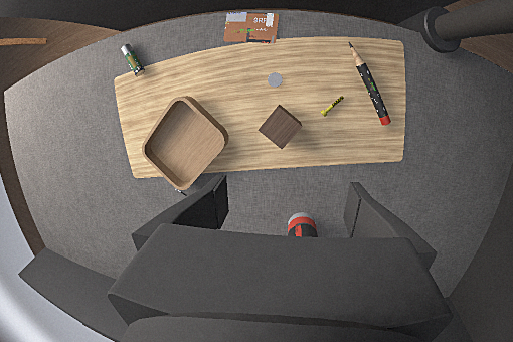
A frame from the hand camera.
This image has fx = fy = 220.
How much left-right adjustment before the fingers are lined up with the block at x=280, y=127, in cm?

Left: 1.6 cm

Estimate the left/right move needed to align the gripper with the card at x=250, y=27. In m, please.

Left: 0.066 m

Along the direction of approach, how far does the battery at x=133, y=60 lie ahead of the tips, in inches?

9.4 in

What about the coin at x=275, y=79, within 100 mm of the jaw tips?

No

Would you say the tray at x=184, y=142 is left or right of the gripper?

Left

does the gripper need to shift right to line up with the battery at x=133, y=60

No

